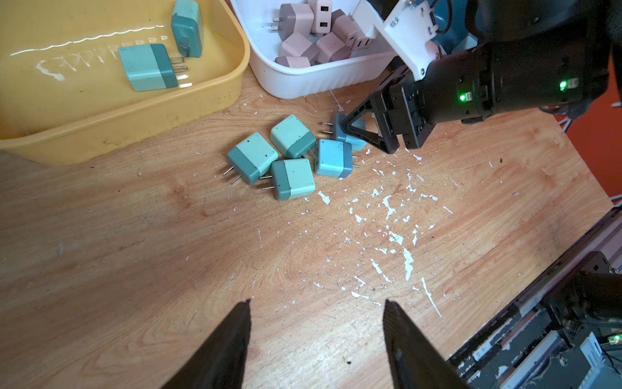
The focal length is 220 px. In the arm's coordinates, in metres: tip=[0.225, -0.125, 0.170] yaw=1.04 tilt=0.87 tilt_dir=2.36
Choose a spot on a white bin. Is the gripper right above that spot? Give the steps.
White bin: at (286, 83)
Going straight down, the gripper lands at: (273, 290)
Offset right in the picture ≈ -0.004 m
Offset up in the picture ≈ 0.225 m
Picture right, in the arm's axes = (cos(yaw), sin(yaw)) = (cos(1.04), sin(1.04)) = (0.506, 0.862)
Picture up, in the arm's axes = (-sin(yaw), cos(yaw)) = (-0.862, 0.506)
Move = offset right × picture right + offset up × picture up = -0.004 × (0.506, 0.862) + 0.225 × (-0.862, 0.506) = (-0.196, 0.110) m
Target = tip + move = (0.225, -0.125) + (-0.196, 0.110) = (0.029, -0.015) m
Distance to move = √((-0.196)² + 0.110²) = 0.225 m
Lined up (within 0.02 m)? 0.225 ≥ 0.02, so no
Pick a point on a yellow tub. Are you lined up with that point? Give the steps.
Yellow tub: at (74, 112)
Going straight down, the gripper lands at: (273, 290)
Offset right in the picture ≈ -0.221 m
Offset up in the picture ≈ 0.165 m
Picture right, in the arm's axes = (cos(yaw), sin(yaw)) = (cos(1.04), sin(1.04)) = (0.506, 0.862)
Picture up, in the arm's axes = (-sin(yaw), cos(yaw)) = (-0.862, 0.506)
Move = offset right × picture right + offset up × picture up = -0.221 × (0.506, 0.862) + 0.165 × (-0.862, 0.506) = (-0.254, -0.107) m
Target = tip + move = (0.225, -0.125) + (-0.254, -0.107) = (-0.029, -0.232) m
Distance to move = √((-0.254)² + (-0.107)²) = 0.276 m
Lined up (within 0.02 m)? 0.276 ≥ 0.02, so no
